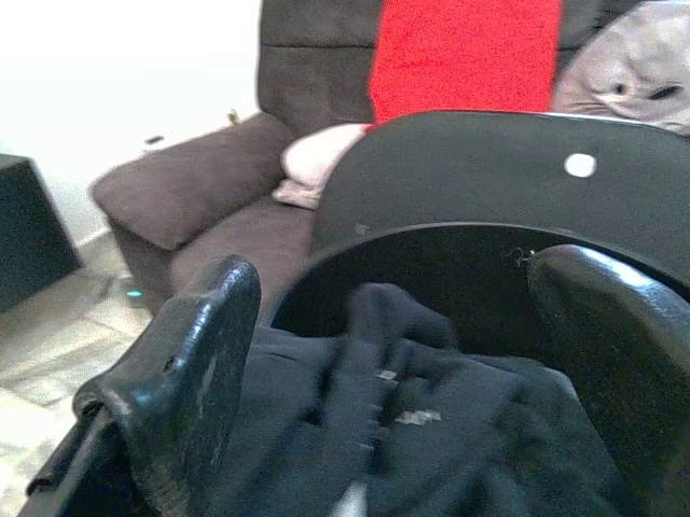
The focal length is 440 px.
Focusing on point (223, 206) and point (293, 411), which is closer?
point (293, 411)

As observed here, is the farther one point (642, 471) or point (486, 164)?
point (486, 164)

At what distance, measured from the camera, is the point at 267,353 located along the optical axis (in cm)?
21.1

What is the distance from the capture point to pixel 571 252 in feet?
0.30

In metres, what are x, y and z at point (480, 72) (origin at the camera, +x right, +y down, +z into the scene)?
(0.262, -0.359, 0.856)

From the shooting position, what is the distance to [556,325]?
0.307ft

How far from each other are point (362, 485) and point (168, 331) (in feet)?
0.43

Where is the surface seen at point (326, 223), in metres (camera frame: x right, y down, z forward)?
(-0.026, -0.038, 0.532)

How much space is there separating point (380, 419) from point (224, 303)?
0.490ft

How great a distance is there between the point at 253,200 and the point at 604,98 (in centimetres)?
73.8

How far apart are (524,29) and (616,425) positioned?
0.94 meters

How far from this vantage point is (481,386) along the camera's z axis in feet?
0.75

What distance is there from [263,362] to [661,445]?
0.539 feet

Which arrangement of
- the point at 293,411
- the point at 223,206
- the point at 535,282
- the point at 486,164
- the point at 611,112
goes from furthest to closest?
the point at 223,206
the point at 611,112
the point at 486,164
the point at 293,411
the point at 535,282

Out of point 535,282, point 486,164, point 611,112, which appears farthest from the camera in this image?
point 611,112

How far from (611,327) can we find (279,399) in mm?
145

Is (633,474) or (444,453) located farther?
(444,453)

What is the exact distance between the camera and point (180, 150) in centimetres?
102.3

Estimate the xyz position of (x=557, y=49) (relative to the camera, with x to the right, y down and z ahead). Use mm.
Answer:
(434, -424, 893)

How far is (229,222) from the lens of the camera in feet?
3.12

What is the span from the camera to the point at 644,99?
2.434 ft

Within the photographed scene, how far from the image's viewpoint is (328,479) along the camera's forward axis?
166 millimetres

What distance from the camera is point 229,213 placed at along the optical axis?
974 mm
